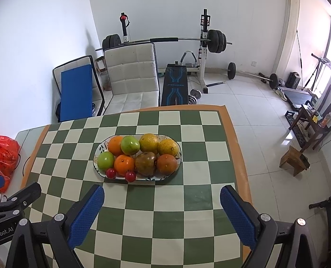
Measured from the camera, the spot at (153, 242) is 12 in away.
Measured from the camera, the green apple seen at (105, 160) is 15 in away.
Measured from the camera, the darker orange seen at (166, 164) is 14 in away.
Measured from the camera, the oval plate seen at (99, 147) is 18 in away.
